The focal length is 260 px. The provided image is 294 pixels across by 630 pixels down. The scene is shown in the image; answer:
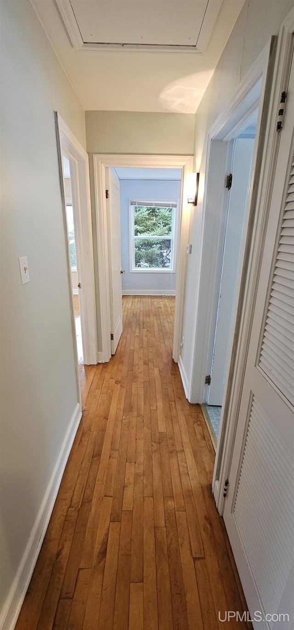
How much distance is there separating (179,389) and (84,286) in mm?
1388

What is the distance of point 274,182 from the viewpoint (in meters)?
0.84

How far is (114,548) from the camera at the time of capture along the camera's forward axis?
1.23 metres

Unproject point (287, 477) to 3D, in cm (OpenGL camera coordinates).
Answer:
(42, -49, -77)

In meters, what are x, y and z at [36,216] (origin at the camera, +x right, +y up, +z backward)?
(-0.51, 0.46, -1.20)

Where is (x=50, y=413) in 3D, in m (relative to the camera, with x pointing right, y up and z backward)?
(-0.53, -0.54, -1.43)

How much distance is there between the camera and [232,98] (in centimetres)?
123

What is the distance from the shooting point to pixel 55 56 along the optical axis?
1451 mm

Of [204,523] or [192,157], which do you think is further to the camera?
[192,157]

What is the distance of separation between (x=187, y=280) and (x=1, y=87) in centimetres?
192

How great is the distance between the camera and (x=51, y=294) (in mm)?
1435

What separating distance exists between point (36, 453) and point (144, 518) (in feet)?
2.20

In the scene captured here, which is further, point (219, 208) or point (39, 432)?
point (219, 208)

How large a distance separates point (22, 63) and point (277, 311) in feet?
4.54

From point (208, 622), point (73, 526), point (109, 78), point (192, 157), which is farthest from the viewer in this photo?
point (192, 157)

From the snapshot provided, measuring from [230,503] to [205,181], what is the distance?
6.24ft

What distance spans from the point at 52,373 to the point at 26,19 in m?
1.62

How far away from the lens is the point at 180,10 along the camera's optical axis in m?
1.16

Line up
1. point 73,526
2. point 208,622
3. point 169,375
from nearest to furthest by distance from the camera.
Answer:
point 208,622 < point 73,526 < point 169,375

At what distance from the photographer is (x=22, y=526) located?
108 cm

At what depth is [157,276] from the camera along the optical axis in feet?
19.6

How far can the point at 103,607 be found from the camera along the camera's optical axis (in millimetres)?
1038

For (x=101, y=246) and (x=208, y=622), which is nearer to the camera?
(x=208, y=622)
